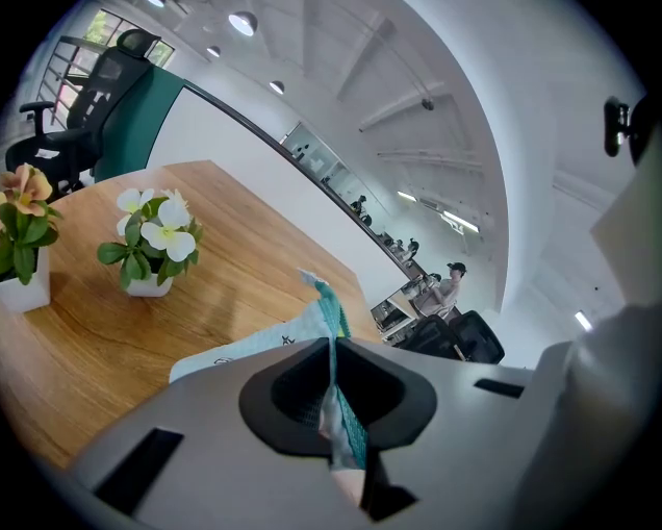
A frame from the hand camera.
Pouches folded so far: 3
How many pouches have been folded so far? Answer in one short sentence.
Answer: So far, 3 pouches have been folded.
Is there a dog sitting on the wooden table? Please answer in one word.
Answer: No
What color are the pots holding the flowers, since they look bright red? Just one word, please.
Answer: White
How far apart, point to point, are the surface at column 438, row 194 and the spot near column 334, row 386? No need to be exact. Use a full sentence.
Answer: The real-world distance between the surface at column 438, row 194 and the spot near column 334, row 386 is approximately 5.5 m.
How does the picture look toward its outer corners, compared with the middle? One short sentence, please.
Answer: The corners fade into black, while the middle is bright.
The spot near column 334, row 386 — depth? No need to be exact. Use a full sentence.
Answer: From where the picture was taken, the spot near column 334, row 386 is about 0.1 m away.
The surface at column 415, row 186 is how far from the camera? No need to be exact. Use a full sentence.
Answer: The z-distance from the camera to the surface at column 415, row 186 is 4.7 m.
